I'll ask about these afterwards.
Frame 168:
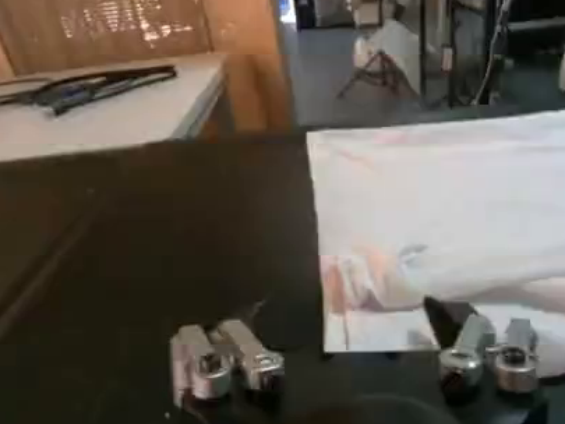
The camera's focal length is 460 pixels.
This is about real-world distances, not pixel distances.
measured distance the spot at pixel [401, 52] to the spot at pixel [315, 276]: 3.027 m.
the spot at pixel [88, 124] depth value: 0.696 m.
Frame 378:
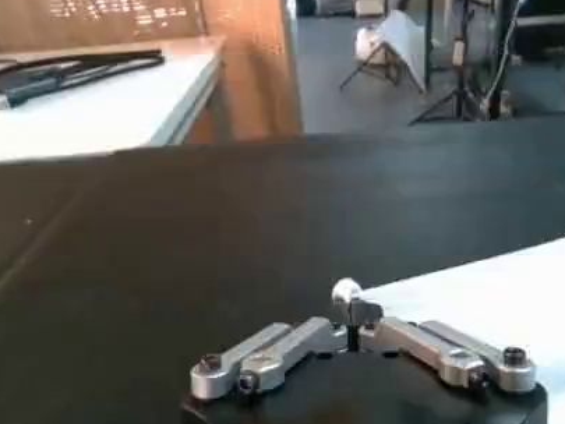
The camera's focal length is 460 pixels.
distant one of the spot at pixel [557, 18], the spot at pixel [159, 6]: The spot at pixel [557, 18].
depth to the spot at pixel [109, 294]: 0.263 m.
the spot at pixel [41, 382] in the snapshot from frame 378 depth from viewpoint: 0.216 m.
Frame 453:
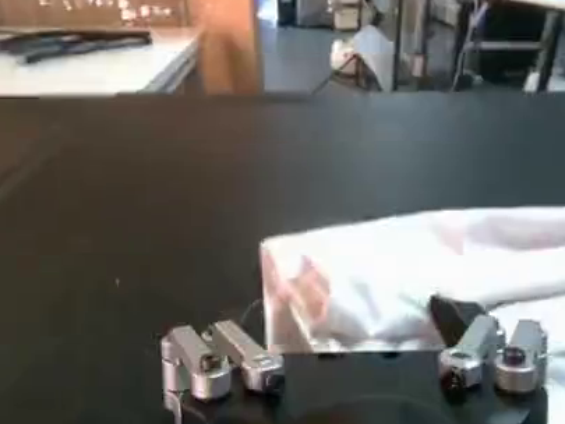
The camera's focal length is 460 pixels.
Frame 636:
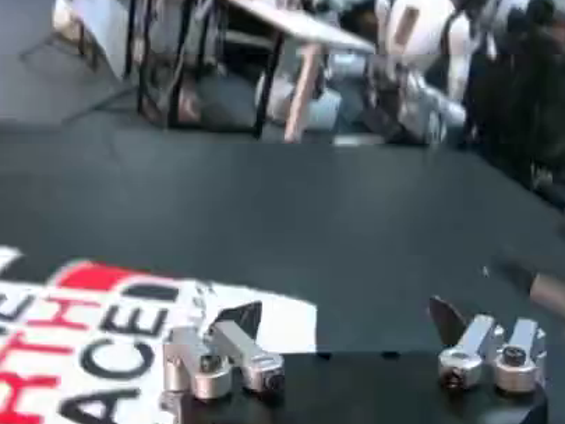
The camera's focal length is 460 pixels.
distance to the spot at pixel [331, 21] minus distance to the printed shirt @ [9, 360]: 2.339 m.
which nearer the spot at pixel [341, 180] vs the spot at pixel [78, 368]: The spot at pixel [78, 368].
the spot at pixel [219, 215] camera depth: 0.483 m.
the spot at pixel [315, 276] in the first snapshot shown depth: 0.298 m.
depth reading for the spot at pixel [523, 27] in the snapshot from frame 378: 3.291 m.
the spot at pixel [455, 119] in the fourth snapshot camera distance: 1.832 m.
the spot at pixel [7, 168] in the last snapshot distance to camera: 0.470 m.
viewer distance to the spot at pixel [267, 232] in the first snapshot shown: 0.355 m.
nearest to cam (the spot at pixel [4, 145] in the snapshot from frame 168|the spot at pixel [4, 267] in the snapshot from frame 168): The spot at pixel [4, 267] in the snapshot from frame 168.
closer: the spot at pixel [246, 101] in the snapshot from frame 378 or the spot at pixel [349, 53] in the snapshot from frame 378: The spot at pixel [246, 101] in the snapshot from frame 378.
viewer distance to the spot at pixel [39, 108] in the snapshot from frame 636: 2.413 m.
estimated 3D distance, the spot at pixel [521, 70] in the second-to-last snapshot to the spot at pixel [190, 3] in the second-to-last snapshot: 3.371 m.
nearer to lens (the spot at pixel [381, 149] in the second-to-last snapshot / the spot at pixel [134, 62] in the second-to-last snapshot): The spot at pixel [381, 149] in the second-to-last snapshot.
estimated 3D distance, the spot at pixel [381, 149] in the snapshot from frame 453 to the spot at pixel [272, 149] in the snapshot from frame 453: 0.102 m.
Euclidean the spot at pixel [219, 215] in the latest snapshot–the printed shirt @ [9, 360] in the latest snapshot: 0.232 m.
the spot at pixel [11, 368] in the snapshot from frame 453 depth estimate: 0.218 m.
